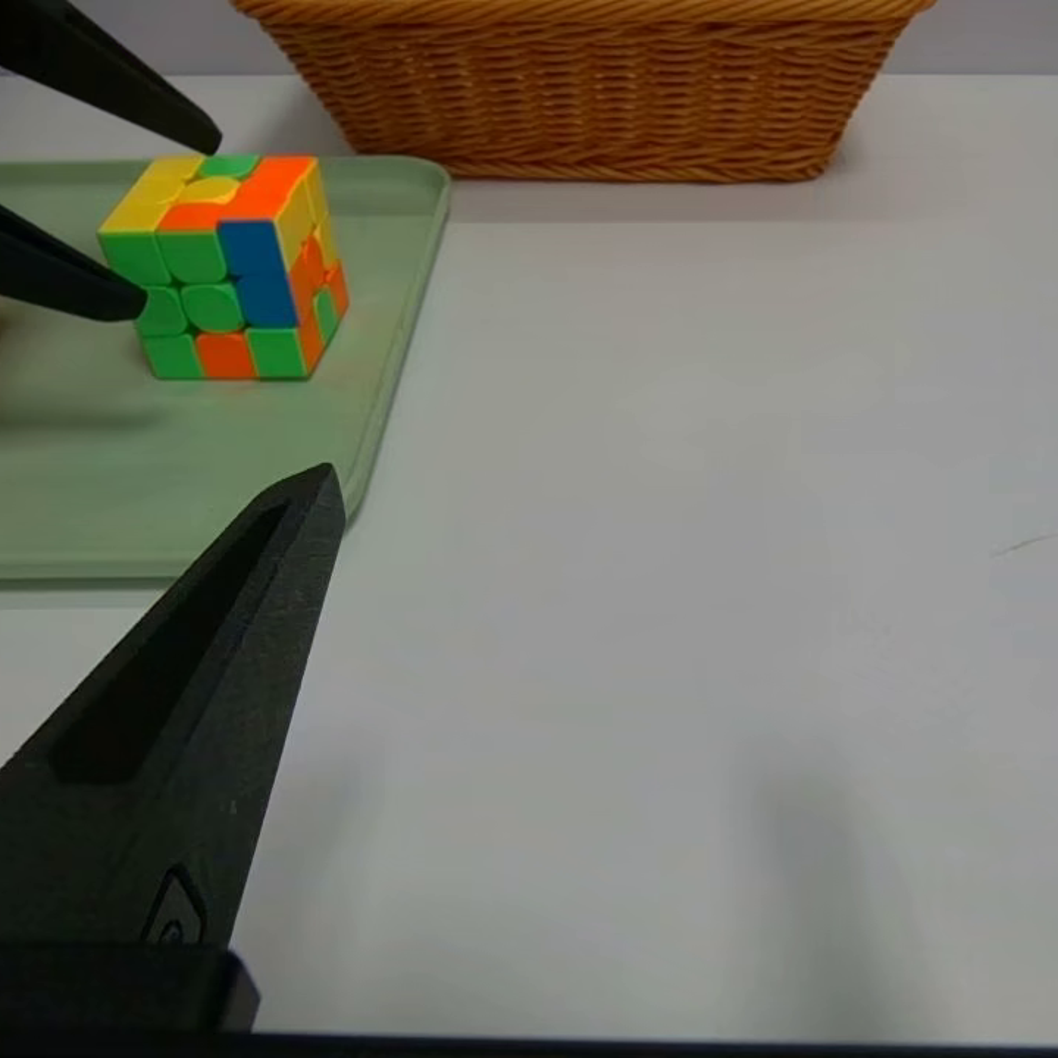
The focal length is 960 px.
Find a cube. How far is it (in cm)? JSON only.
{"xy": [218, 240], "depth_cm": 28.9}
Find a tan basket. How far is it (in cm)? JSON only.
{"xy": [537, 90], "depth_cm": 41.0}
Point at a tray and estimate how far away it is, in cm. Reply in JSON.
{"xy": [28, 465], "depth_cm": 29.4}
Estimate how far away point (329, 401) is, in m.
0.32
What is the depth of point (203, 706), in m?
0.08
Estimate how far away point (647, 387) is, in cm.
32.8
